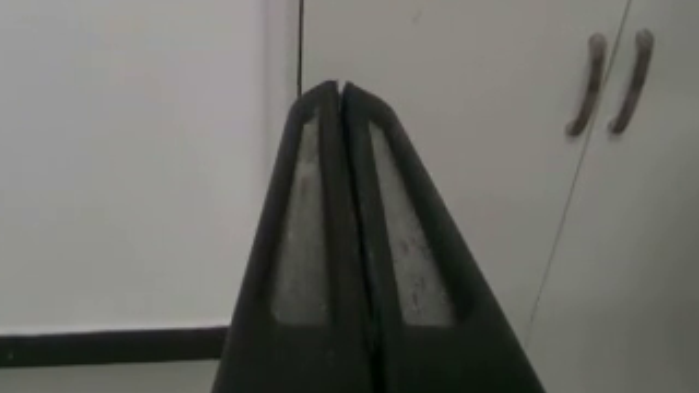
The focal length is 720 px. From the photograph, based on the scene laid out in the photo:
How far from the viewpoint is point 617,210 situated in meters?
0.641

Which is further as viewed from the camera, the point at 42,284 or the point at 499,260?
the point at 42,284

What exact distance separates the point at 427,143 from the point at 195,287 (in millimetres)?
530

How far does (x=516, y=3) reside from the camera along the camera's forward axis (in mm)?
495

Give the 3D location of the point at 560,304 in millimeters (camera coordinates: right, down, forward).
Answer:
(198, 102, 713)

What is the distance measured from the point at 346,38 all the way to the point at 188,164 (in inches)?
16.51

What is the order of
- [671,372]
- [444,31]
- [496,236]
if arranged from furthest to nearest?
[671,372]
[496,236]
[444,31]

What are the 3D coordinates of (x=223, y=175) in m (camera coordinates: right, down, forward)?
(-0.156, -0.026, 0.867)

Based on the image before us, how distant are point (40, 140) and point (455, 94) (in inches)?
20.04

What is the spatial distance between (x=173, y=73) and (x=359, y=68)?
0.339m

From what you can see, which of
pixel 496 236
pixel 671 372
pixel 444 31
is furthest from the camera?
pixel 671 372

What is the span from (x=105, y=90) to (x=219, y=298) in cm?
35.2

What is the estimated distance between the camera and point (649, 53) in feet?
1.751

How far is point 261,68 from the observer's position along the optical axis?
2.528ft

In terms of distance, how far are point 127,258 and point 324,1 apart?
1.914ft

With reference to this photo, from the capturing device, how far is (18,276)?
36.23 inches

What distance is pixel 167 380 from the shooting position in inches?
40.47

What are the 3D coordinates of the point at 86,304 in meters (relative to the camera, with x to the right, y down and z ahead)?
(-0.365, 0.149, 0.970)

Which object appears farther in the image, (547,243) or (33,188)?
(33,188)

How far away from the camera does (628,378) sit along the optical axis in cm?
80.9

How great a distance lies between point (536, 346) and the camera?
745mm

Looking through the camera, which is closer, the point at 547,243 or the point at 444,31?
the point at 444,31

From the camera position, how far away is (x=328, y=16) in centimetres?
47.0
